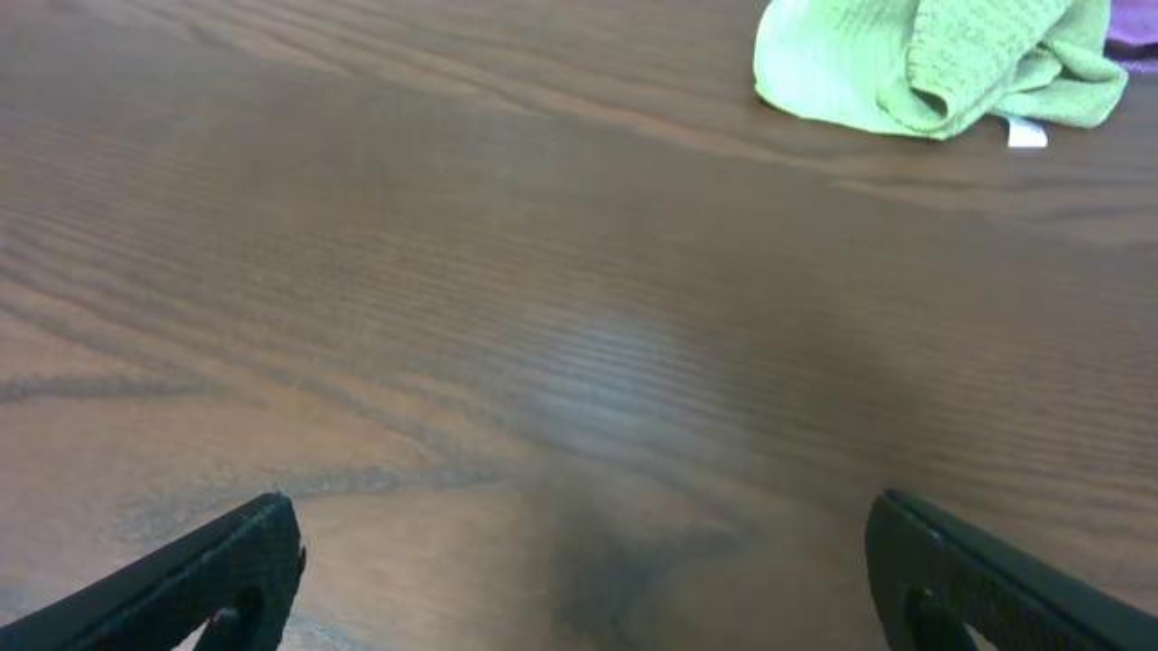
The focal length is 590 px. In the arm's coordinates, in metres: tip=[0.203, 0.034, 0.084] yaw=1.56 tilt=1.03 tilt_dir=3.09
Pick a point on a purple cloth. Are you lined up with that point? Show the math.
Purple cloth: at (1131, 38)
Where the gripper would land, going straight down: (554, 621)
Offset right in the picture: about 0.321 m
Offset up in the picture: about 0.298 m
Picture right, in the arm's axes = (cos(yaw), sin(yaw)) = (cos(1.56), sin(1.56)) = (0.011, 1.000)
Picture up, in the arm's axes = (-sin(yaw), cos(yaw)) = (-1.000, 0.011)
Move = offset right * picture right + offset up * picture up = 0.321 * (0.011, 1.000) + 0.298 * (-1.000, 0.011) = (-0.294, 0.324) m
Goal = tip + move = (0.203, 0.034) + (-0.294, 0.324) = (-0.091, 0.358) m
Distance to move = sqrt((-0.294)^2 + 0.324^2) = 0.438 m
Lined up (within 0.02 m)? 0.438 >= 0.02, so no
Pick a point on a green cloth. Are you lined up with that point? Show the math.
Green cloth: at (882, 66)
Where the gripper would land, going straight down: (554, 621)
Offset right in the picture: about 0.171 m
Offset up in the picture: about 0.271 m
Picture right, in the arm's axes = (cos(yaw), sin(yaw)) = (cos(1.56), sin(1.56)) = (0.011, 1.000)
Picture up, in the arm's axes = (-sin(yaw), cos(yaw)) = (-1.000, 0.011)
Move = offset right * picture right + offset up * picture up = 0.171 * (0.011, 1.000) + 0.271 * (-1.000, 0.011) = (-0.269, 0.174) m
Goal = tip + move = (0.203, 0.034) + (-0.269, 0.174) = (-0.066, 0.208) m
Distance to move = sqrt((-0.269)^2 + 0.174^2) = 0.320 m
Lined up (within 0.02 m)? 0.320 >= 0.02, so no
